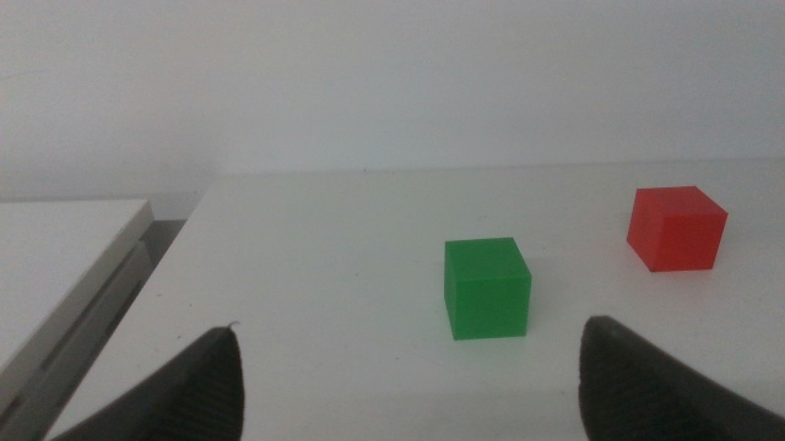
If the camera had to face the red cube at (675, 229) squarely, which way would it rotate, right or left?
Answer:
right
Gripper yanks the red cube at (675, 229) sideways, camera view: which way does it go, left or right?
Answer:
left
